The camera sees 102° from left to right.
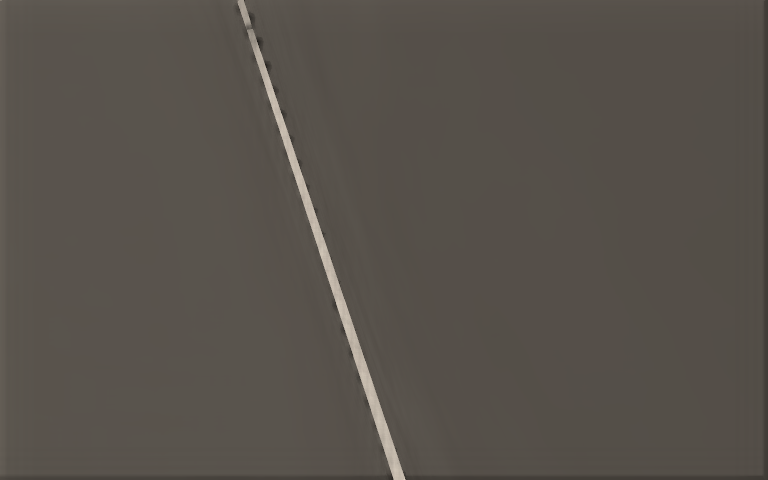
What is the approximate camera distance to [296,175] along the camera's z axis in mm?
2472

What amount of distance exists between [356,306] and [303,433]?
84.0cm

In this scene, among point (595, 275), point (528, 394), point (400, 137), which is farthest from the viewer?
point (400, 137)

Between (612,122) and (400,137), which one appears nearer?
(612,122)

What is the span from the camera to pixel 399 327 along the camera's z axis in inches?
11.18

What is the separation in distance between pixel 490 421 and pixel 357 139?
172 millimetres

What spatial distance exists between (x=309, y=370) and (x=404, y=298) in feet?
0.413

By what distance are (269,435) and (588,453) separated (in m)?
0.075

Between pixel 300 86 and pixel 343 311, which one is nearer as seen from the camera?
pixel 300 86

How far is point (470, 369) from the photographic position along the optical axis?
136mm

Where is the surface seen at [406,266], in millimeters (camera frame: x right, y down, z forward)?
(13, 16, 188)

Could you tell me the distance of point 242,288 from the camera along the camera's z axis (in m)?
0.058

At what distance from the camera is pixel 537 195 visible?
64 millimetres

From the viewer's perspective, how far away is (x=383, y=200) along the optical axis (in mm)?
190

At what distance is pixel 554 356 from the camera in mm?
76

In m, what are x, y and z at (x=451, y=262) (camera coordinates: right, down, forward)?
(0.025, 0.008, 0.119)

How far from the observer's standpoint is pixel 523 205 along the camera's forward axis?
0.069 meters

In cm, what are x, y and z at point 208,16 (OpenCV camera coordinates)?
(-8.3, -10.6, 14.9)

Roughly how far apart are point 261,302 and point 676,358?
74mm

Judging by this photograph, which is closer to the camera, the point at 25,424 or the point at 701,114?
the point at 25,424

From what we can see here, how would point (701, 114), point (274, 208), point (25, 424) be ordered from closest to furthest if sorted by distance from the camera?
point (25, 424) → point (701, 114) → point (274, 208)

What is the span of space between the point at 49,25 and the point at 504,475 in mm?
183

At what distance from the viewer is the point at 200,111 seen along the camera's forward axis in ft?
0.232
